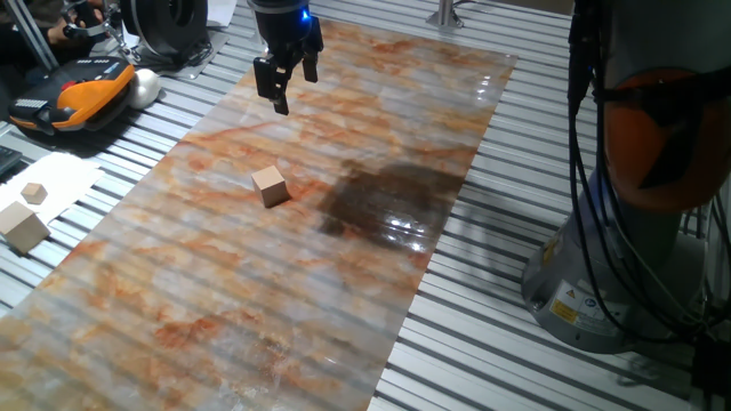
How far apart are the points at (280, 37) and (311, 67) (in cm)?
12.5
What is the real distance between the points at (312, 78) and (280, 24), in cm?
15.6
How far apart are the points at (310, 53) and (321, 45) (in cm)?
4.1
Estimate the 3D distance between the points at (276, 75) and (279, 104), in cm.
4.2
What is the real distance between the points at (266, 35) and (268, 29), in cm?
1.4
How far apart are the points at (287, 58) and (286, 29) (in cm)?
5.3
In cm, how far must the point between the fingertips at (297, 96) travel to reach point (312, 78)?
4.4
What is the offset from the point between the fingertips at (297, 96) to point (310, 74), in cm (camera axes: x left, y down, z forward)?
-1.8, -3.9, 1.6
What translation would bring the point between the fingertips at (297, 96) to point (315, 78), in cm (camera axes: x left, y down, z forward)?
-2.8, -3.3, 1.6
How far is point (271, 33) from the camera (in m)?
0.72
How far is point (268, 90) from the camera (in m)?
0.76
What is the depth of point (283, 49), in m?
0.74
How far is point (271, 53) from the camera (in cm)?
73.9
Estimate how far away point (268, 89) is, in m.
0.76
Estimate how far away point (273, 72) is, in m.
0.73
